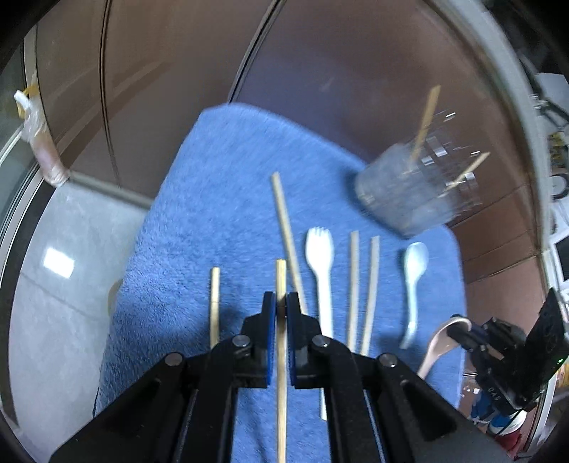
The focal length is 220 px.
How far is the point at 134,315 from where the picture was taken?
126mm

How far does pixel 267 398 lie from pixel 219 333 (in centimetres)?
6.9

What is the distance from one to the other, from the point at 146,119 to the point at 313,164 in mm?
305

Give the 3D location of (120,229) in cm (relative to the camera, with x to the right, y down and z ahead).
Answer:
(-48.6, -3.0, 52.5)

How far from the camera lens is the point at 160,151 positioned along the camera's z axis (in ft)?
1.19

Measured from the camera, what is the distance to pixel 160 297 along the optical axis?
0.14m

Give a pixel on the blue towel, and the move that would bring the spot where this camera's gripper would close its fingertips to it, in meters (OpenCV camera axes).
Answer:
(213, 178), offset (-0.065, -0.093, 0.067)

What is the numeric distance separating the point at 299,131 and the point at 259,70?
10.5cm

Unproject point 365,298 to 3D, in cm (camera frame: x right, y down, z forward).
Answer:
(9.3, 6.5, 22.2)

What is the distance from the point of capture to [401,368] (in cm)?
5.8

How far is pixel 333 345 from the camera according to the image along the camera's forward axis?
7.5 centimetres

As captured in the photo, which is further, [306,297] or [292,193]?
[292,193]

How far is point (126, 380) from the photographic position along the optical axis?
0.337 feet

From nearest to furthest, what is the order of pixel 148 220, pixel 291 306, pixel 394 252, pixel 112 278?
pixel 291 306
pixel 148 220
pixel 394 252
pixel 112 278

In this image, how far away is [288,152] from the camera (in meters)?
0.25

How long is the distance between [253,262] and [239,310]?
0.140ft

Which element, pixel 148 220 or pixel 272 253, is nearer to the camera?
pixel 148 220

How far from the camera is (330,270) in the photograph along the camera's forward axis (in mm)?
217
